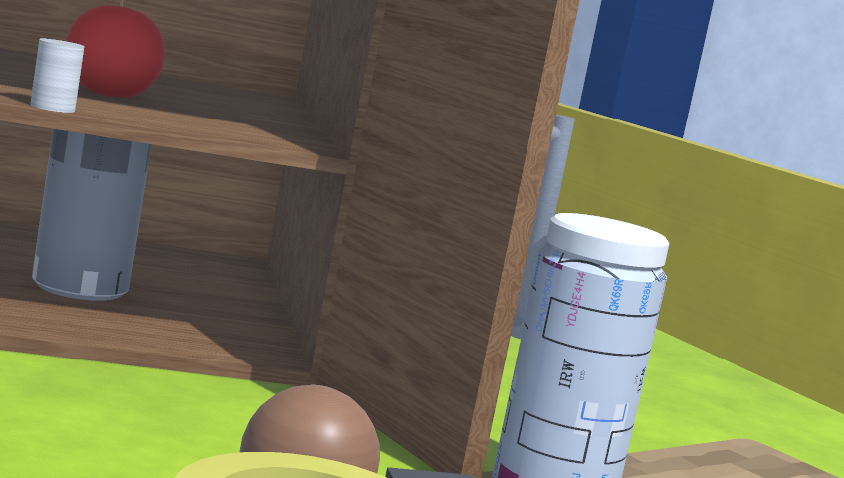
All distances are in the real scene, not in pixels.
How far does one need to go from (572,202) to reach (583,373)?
2.298 ft

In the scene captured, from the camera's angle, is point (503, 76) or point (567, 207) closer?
point (503, 76)

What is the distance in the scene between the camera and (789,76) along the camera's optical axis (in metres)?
3.281

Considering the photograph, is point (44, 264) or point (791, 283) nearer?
point (44, 264)

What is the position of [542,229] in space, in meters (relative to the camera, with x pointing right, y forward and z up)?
(0.066, 0.795, 0.005)

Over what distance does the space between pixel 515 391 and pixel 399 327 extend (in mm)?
92

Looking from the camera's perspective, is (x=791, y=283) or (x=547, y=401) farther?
(x=791, y=283)

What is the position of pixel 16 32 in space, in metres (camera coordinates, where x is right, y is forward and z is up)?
(-0.314, 1.124, 0.160)

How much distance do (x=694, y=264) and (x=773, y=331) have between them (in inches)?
4.31

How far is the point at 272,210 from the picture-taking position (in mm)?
1193

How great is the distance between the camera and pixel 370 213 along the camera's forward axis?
0.865 meters

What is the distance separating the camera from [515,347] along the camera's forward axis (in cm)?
111.0

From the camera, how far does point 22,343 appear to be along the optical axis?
0.868 m

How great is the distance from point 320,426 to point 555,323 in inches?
5.87

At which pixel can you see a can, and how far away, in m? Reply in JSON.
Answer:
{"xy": [90, 215], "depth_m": 0.960}

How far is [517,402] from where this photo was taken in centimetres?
76.9

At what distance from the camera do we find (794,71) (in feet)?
10.742

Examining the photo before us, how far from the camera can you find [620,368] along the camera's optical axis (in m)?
0.749
